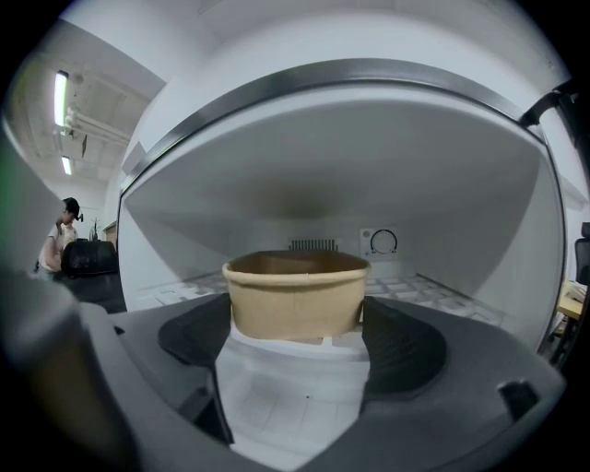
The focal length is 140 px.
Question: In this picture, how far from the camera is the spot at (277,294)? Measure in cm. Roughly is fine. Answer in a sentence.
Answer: From where the picture was taken, the spot at (277,294) is about 7cm away.

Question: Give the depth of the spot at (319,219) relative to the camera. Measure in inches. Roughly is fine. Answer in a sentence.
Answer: From where the picture was taken, the spot at (319,219) is about 9in away.

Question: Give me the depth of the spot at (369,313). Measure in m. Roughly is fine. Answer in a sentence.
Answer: The spot at (369,313) sits 0.07m from the camera.

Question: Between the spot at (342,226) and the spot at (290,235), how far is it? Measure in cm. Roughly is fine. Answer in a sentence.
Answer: The spot at (290,235) and the spot at (342,226) are 9cm apart.

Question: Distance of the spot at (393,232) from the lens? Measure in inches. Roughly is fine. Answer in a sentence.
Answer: The spot at (393,232) sits 8in from the camera.

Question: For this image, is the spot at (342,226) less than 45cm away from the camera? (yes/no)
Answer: yes

